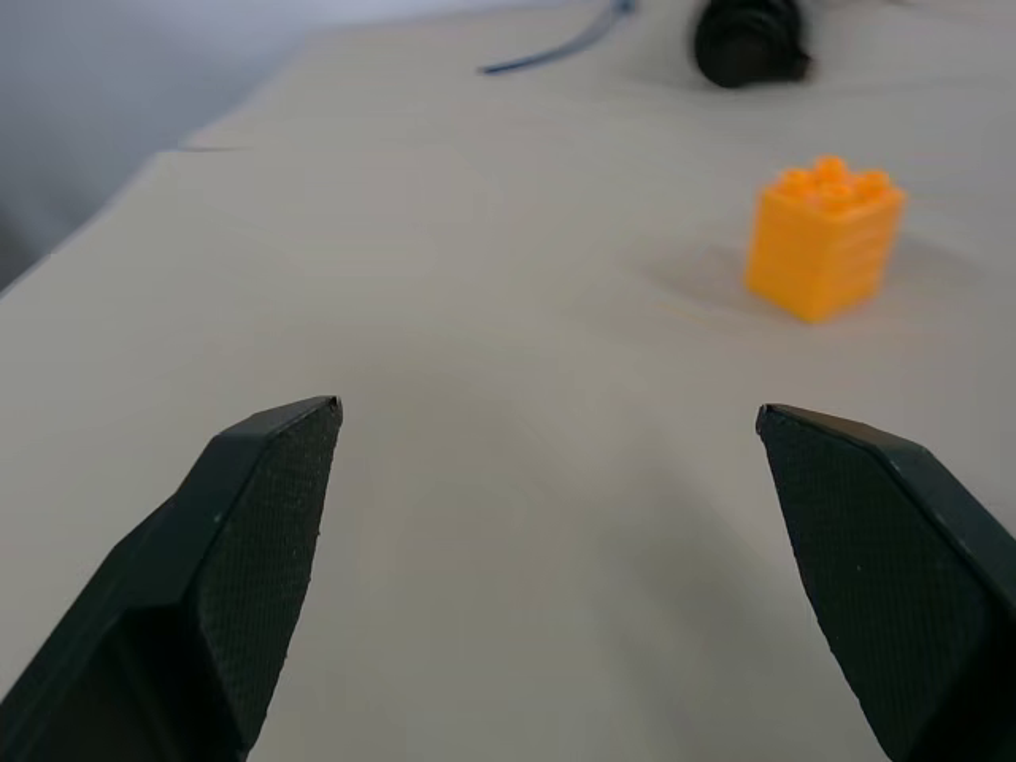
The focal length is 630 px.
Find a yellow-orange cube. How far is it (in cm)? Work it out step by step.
Location: (821, 237)
Opposite edges: (794, 316), (844, 162)
Apparent size = √((844 - 794)² + (316 - 162)²) = 162 px
Physical size ≈ 5.2 cm
Depth = focal length · physical size / apparent size = 630 · 5.2 / 162 = 20.2 cm
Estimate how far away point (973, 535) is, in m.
0.06
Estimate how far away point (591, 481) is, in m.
0.15
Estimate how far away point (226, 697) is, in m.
0.06
